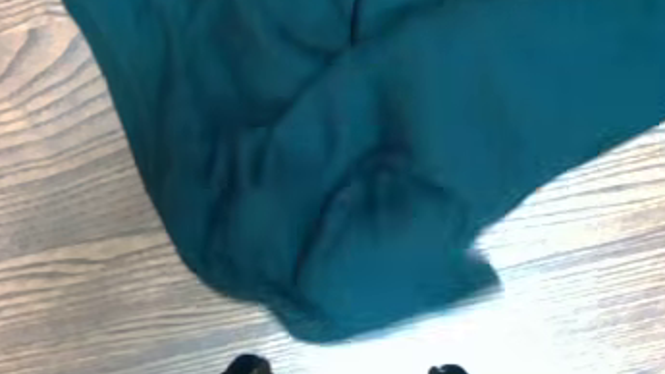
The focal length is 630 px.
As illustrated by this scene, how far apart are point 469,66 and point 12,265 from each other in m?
0.284

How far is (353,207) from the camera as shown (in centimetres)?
36.3

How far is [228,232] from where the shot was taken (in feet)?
1.190

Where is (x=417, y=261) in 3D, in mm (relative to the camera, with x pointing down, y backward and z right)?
(44, -372, 50)

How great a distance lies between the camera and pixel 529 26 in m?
0.356

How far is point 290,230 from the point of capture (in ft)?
1.196

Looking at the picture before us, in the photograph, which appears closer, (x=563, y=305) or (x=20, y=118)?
(x=20, y=118)

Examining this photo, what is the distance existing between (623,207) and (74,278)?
331 millimetres

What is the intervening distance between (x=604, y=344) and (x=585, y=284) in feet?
0.141

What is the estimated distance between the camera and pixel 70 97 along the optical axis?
34.7 cm

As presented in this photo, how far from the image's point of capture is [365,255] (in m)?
0.367

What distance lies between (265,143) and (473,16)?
0.139 metres

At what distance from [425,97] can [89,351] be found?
0.803 ft

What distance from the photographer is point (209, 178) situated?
35.7cm

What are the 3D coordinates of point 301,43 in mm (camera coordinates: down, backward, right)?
(-80, -348, -17)

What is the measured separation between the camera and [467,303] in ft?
1.262

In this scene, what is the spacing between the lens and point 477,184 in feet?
1.208

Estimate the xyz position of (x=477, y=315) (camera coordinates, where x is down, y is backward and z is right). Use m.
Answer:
(0.079, -0.387, 0.089)

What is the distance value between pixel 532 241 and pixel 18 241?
11.84 inches
